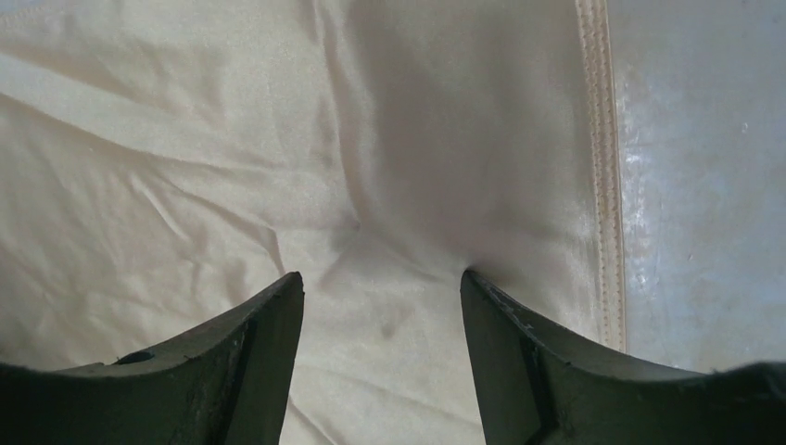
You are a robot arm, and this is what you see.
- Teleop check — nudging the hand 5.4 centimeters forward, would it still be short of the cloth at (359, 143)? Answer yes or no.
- no
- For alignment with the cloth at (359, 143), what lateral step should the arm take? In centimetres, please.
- From here, 0.8 centimeters to the left.
